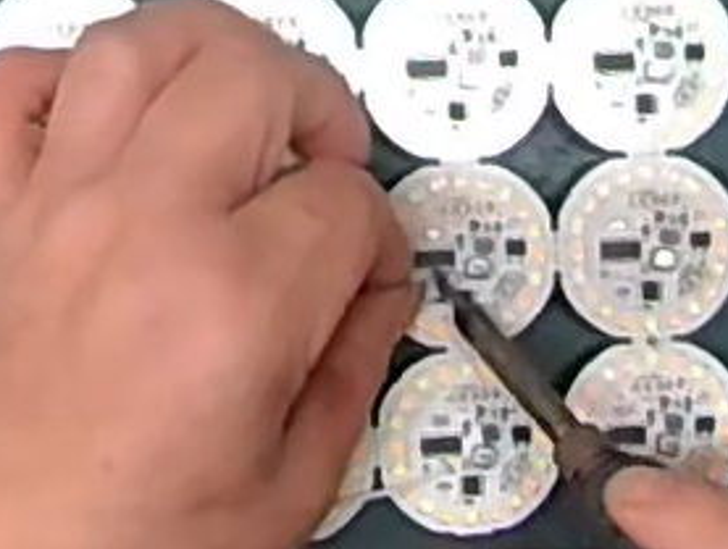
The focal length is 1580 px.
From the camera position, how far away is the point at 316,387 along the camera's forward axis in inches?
13.33

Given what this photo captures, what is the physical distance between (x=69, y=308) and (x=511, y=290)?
0.114m

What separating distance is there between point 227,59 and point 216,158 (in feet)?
0.075

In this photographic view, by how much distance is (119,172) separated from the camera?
31.7 centimetres

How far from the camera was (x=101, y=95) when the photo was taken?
1.062 ft

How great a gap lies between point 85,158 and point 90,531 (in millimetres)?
74

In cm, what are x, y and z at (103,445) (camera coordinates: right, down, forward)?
(-4.9, 3.2, 30.3)

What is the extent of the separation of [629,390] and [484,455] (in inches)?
1.52

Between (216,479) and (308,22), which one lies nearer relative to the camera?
(216,479)

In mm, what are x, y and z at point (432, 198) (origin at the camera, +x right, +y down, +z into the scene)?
(16, -18, 374)

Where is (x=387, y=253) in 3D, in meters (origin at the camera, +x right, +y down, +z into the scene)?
(0.005, -0.005, 0.344)

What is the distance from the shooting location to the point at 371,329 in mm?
350

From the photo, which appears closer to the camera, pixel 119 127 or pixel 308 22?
pixel 119 127

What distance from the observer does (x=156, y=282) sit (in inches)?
11.79

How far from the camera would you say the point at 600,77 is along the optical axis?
1.227ft

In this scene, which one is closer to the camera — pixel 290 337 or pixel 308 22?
pixel 290 337

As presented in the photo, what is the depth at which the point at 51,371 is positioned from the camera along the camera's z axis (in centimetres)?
31.1

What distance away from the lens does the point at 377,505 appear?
0.388 metres

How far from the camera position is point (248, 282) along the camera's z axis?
0.984 feet

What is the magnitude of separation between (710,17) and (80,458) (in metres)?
0.181

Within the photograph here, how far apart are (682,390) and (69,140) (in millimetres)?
158
